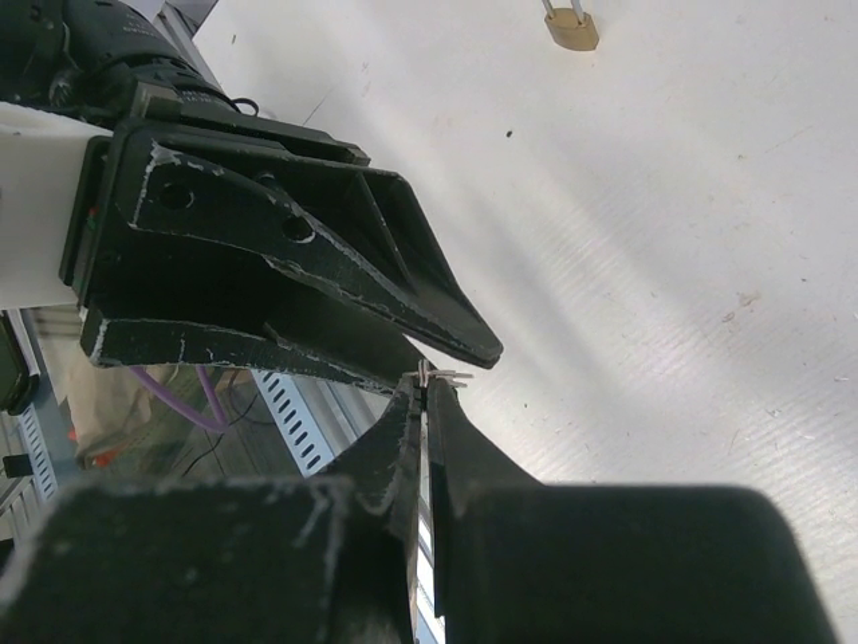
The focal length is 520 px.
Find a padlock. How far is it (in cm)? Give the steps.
Location: (570, 26)
Edge pixels: (546, 25), (594, 25)
Apparent size = 594 - 546 = 48 px
Real size: about 3.0 cm
Depth = focal length * real size / apparent size = 520 * 3.0 / 48 = 32.5 cm
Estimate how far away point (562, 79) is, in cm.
34.8
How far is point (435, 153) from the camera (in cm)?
39.2
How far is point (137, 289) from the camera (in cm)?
15.4
